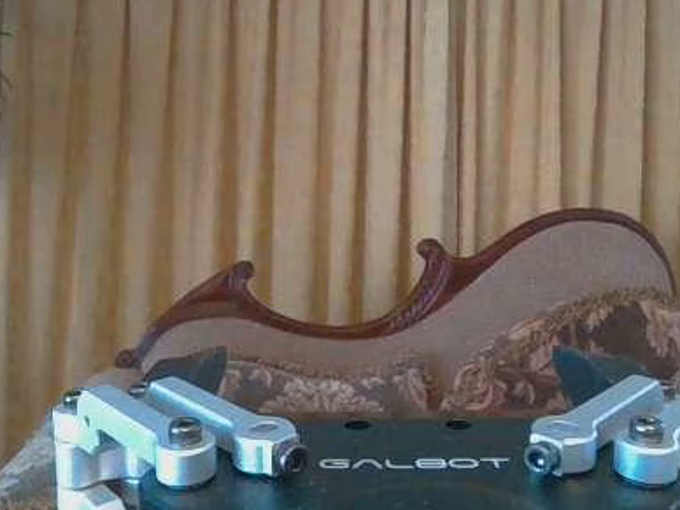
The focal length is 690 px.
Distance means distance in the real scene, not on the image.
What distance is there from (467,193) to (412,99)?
0.420 m

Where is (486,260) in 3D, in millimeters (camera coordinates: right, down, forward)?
(447, 14, 2105)

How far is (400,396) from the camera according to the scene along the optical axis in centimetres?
185.1

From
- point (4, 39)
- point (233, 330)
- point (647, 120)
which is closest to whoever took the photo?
point (233, 330)

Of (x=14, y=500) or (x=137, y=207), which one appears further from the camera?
(x=137, y=207)

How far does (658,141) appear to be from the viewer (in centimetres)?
274.3

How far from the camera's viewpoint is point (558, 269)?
2077 mm

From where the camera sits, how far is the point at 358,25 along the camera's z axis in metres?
2.540

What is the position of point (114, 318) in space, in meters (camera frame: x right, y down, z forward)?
(-0.811, 0.224, 2.531)

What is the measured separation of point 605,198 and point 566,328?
100.6 cm

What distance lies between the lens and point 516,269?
6.873 ft

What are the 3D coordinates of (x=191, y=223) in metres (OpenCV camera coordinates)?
(-0.536, -0.118, 2.520)

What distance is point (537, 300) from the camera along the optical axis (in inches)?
80.65

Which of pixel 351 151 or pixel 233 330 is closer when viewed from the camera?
pixel 233 330

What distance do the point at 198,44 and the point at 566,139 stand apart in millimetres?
1469

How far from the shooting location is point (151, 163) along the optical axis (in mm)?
2492

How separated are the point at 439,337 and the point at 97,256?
1270mm

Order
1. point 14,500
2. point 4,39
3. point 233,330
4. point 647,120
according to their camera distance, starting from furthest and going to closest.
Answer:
point 647,120, point 4,39, point 233,330, point 14,500

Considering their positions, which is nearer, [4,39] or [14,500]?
[14,500]

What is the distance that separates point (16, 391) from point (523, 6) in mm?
2373

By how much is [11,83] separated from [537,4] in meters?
1.992

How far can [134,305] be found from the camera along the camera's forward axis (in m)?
2.531

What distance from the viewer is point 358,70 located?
2.552m
